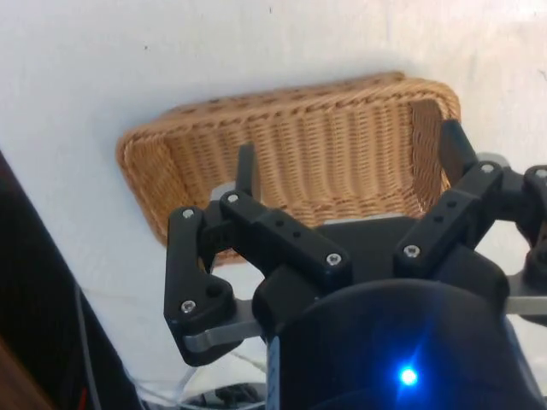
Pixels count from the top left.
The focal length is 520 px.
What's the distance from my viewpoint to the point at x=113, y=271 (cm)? Approximately 66.7 cm.
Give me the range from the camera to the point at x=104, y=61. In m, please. Depth: 0.467 m.
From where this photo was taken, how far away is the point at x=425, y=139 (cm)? Close to 48.7 cm.
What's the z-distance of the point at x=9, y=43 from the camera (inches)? Approximately 17.9 in.
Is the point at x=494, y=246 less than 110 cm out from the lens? yes
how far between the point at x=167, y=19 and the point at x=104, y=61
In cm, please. That's roughly 7.2 cm.
